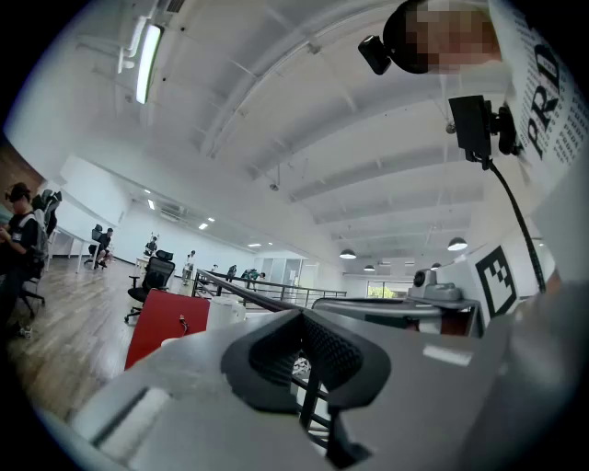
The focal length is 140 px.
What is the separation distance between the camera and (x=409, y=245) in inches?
184.60

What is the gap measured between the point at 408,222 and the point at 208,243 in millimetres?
7399

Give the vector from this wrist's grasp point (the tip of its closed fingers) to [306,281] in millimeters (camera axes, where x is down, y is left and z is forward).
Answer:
(1615, -368, 4906)

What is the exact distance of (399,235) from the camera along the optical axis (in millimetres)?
4375

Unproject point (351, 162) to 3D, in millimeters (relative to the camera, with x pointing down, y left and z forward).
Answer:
(-1524, -1102, 2519)

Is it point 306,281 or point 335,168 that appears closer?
point 335,168

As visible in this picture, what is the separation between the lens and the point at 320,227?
5169mm

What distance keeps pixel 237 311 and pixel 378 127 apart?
2847mm

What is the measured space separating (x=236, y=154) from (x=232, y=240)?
3.512 metres

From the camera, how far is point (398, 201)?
3214 millimetres

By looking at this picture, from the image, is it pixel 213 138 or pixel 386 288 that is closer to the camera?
pixel 213 138

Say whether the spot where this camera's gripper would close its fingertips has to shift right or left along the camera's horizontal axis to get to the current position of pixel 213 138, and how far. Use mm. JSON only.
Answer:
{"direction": "left", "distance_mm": 1484}

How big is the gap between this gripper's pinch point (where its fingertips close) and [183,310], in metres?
1.145

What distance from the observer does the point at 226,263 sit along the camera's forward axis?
5186 mm

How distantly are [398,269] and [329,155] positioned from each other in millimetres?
4776

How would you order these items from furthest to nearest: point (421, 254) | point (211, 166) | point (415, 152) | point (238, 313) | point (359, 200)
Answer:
1. point (421, 254)
2. point (359, 200)
3. point (211, 166)
4. point (415, 152)
5. point (238, 313)

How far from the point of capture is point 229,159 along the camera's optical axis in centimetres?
266.7

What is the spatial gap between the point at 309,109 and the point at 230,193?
221.0cm

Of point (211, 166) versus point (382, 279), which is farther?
point (382, 279)

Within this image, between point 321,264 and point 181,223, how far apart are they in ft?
18.677

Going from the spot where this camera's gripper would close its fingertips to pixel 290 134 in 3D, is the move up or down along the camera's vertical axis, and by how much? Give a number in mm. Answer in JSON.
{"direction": "up", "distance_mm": 1839}

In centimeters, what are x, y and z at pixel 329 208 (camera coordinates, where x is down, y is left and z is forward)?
(-91.2, -101.6, 427.1)

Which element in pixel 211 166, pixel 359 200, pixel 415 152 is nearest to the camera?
pixel 415 152

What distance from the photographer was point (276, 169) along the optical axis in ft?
9.577

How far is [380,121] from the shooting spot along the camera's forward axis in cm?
150.0

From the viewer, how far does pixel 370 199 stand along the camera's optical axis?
3434 millimetres

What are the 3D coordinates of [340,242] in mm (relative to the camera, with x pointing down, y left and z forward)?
(228, -1885, 5898)
